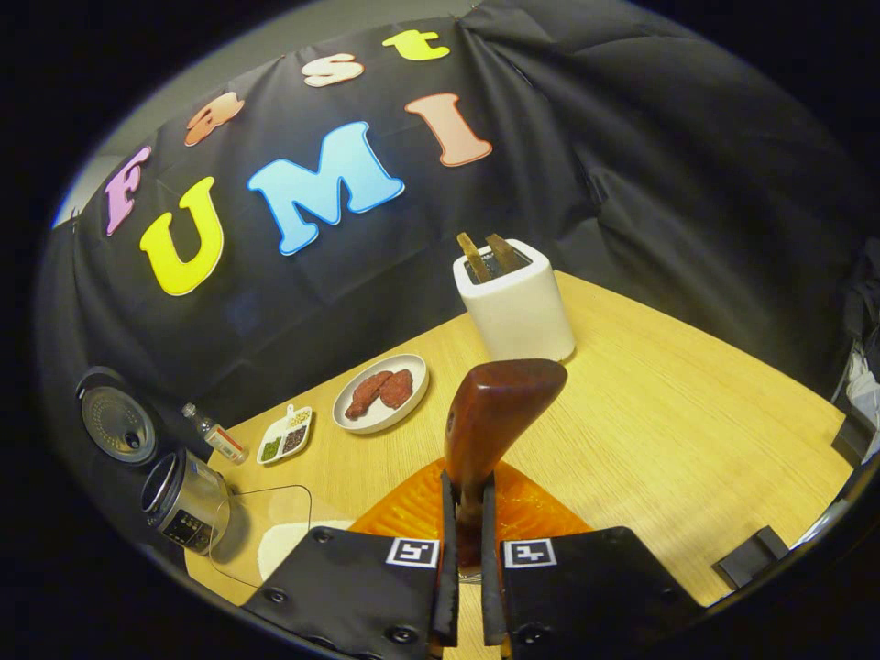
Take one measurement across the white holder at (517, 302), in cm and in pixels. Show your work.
Real size ≈ 11.7 cm
Edges: (474, 323), (559, 290)
Size in pixels = √((559 − 474)² + (323 − 290)²) = 91 px
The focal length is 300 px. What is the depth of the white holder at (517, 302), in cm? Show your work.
Distance from the camera = focal length × real size / size in pixels = 300 × 11.7 / 91 = 38.6 cm
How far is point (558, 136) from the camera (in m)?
0.674
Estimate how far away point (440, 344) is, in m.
0.618
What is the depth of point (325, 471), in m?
0.388
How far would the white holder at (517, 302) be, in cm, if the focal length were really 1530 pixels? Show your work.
Distance from the camera = focal length × real size / size in pixels = 1530 × 11.7 / 91 = 196.7 cm
